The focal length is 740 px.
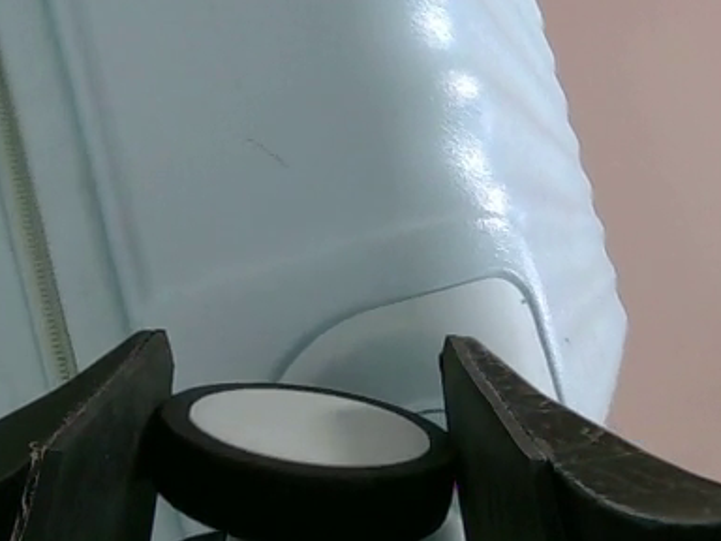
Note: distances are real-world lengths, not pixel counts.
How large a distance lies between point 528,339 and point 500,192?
40mm

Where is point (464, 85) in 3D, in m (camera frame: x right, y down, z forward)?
(0.028, -0.050, 0.200)

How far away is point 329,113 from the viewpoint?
0.186 m

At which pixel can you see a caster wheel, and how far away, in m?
(299, 457), 0.114 m

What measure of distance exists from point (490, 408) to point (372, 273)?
0.076m

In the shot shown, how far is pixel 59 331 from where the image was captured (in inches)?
8.22

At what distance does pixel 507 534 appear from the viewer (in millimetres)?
93

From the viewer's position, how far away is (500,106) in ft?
0.714

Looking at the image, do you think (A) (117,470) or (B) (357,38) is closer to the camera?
(A) (117,470)

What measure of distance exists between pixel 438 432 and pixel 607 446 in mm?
50

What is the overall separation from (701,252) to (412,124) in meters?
0.646

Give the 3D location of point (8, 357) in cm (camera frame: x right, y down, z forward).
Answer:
(-10.7, 2.6, 21.9)

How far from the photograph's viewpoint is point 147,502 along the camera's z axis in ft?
0.393

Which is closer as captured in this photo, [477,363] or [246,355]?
[477,363]

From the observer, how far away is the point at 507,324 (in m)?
0.175

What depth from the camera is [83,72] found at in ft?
0.676

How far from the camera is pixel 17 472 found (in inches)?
3.07

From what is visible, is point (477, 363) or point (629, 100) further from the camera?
point (629, 100)
